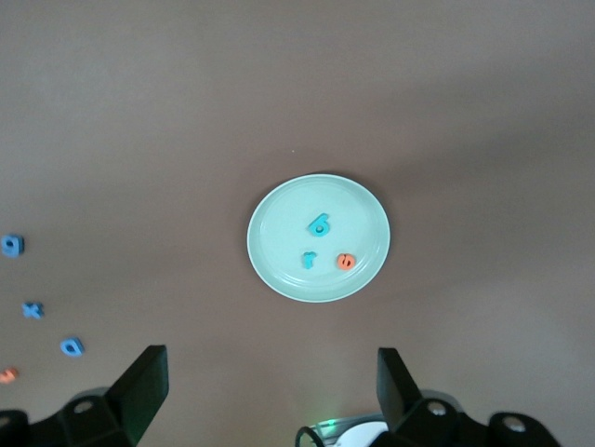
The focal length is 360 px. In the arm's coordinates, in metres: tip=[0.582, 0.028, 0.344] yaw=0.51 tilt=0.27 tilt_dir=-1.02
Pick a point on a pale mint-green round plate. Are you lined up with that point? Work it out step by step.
Pale mint-green round plate: at (280, 235)
Going straight down, the gripper lands at: (286, 172)
Error right in the image ≈ -0.010 m
Error up in the image ≈ -0.090 m
Image right, in the arm's axes = (cos(yaw), sin(yaw)) = (cos(0.51), sin(0.51)) = (0.873, 0.488)
Image up, in the arm's axes = (-sin(yaw), cos(yaw)) = (-0.488, 0.873)
Move = error right × image right + error up × image up = -0.010 × (0.873, 0.488) + (-0.090) × (-0.488, 0.873) = (0.035, -0.083) m
New position = tip + move = (0.582, 0.028) + (0.035, -0.083) = (0.617, -0.055) m
Length of the move = √(0.035² + (-0.083)²) = 0.090 m
Lined up (within 0.02 m)? 0.090 ≥ 0.02, so no
